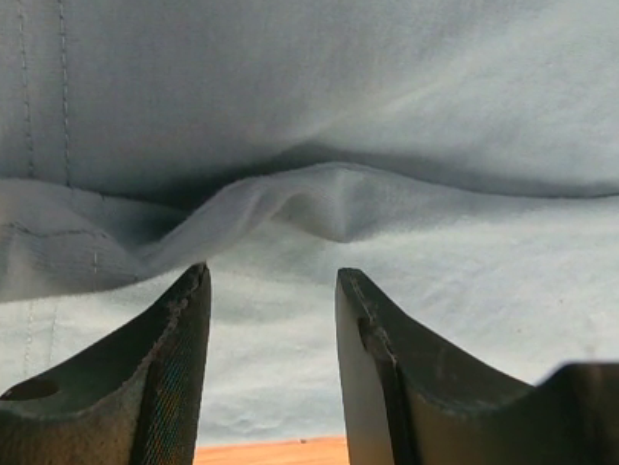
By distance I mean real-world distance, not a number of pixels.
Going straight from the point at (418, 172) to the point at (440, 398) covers 9.5 centimeters.
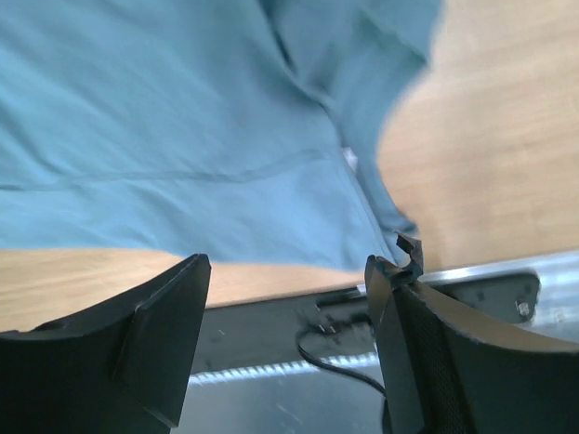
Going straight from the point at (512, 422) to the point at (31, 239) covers 37.8 centimeters.
